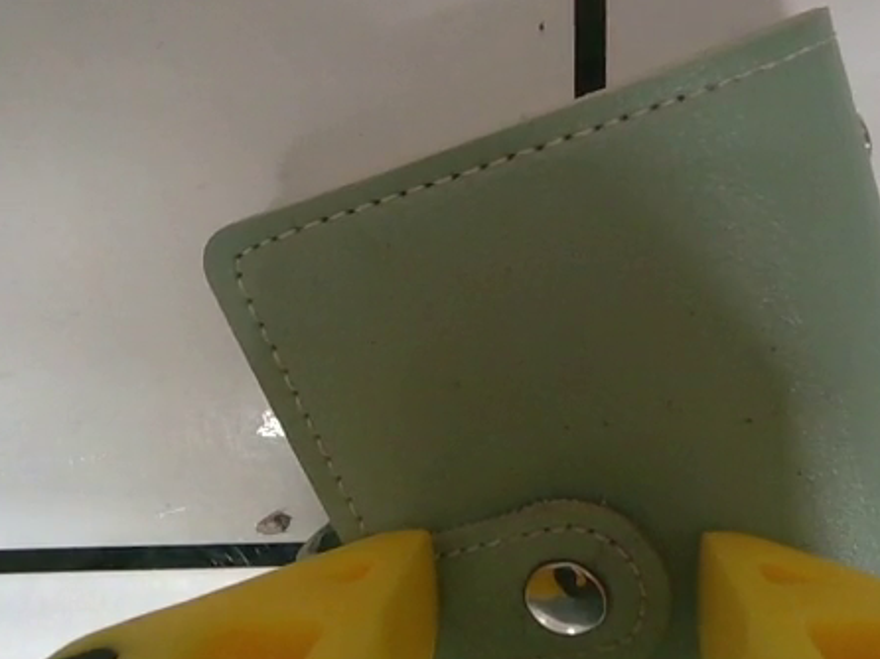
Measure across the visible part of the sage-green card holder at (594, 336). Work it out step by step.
True size ~ 6.1 cm
Edge pixels: (511, 129), (694, 625)
Size in pixels = sqrt((694 - 511)**2 + (625 - 129)**2) = 529 px
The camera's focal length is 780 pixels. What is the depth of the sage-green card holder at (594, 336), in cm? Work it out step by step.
Distance = focal length * true size / size in pixels = 780 * 6.1 / 529 = 9.0 cm
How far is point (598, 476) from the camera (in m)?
0.088
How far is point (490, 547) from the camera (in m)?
0.089
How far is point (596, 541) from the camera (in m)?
0.088
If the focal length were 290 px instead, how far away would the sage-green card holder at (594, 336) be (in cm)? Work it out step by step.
Distance = focal length * true size / size in pixels = 290 * 6.1 / 529 = 3.3 cm
